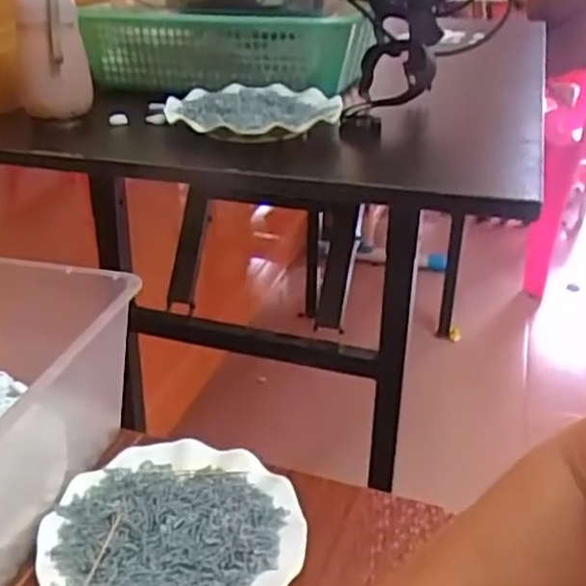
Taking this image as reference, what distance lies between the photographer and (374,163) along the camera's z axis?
0.775 m

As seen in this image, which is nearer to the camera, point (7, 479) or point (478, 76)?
point (7, 479)

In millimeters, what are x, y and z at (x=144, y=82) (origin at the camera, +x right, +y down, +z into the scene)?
(-192, -273, 916)

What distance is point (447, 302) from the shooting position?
1.827 metres

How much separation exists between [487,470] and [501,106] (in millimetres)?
956

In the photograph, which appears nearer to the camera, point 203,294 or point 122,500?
point 122,500

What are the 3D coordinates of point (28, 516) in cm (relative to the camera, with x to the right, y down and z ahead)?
(-19.3, 16.3, 51.3)

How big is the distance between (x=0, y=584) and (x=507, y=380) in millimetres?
1657

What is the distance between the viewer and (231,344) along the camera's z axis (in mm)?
865

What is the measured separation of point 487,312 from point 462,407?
0.261 m

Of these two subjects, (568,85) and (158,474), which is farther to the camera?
(568,85)

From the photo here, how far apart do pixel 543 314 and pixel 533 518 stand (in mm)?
1764

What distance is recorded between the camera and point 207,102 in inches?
29.92

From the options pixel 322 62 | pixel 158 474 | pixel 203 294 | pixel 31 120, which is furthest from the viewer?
pixel 203 294

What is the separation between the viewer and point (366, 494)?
58.5 cm

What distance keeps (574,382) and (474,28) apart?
3.426 feet

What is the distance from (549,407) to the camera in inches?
78.61

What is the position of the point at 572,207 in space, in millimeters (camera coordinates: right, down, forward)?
(932, -288, 2452)

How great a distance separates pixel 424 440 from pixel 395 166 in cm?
123.5

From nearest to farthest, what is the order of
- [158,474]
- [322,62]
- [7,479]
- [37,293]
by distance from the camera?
[7,479], [158,474], [37,293], [322,62]

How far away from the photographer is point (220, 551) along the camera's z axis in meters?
0.496

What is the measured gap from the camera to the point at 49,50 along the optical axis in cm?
75.3

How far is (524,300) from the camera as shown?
201.2 centimetres
